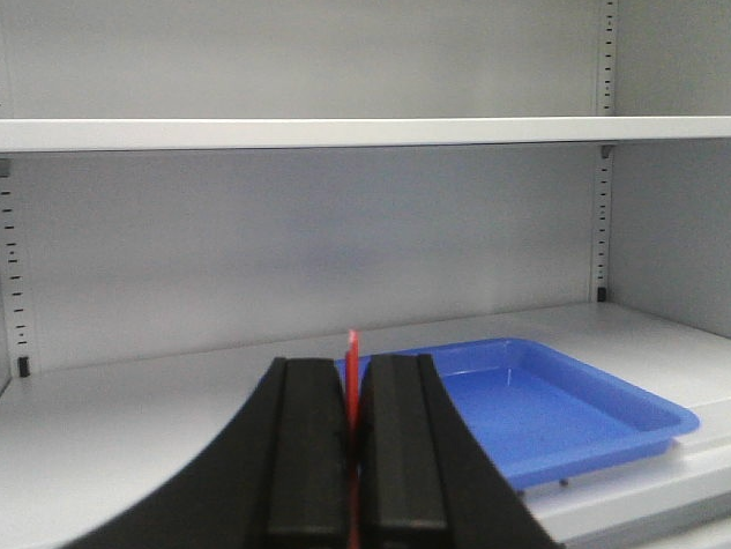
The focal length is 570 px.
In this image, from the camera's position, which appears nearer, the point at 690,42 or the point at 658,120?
the point at 658,120

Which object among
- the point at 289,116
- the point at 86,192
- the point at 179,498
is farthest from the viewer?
the point at 289,116

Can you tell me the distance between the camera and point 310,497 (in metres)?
0.076

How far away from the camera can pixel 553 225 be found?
91.5 cm

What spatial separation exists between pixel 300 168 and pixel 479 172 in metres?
0.276

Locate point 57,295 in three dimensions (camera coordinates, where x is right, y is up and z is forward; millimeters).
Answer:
(-374, -25, 686)

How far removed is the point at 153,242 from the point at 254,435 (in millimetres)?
677

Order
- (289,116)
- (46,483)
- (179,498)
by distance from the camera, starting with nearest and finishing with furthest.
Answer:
1. (179,498)
2. (46,483)
3. (289,116)

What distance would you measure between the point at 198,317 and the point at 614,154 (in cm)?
68.6

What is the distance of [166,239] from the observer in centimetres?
71.7

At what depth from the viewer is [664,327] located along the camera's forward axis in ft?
2.688

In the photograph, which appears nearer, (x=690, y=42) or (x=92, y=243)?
(x=92, y=243)

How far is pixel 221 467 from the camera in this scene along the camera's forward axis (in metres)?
0.078

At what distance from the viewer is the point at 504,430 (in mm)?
522

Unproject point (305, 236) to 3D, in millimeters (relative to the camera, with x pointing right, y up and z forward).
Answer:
(-83, 53, 778)

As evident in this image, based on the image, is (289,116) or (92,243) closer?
(92,243)

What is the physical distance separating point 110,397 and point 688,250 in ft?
2.521

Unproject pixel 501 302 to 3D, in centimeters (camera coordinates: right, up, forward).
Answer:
(21.5, -4.3, 90.7)

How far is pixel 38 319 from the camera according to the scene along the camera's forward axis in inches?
26.86

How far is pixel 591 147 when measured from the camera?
2.947ft

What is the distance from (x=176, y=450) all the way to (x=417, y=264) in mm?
452

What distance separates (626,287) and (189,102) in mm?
715

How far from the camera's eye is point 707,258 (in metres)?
0.782
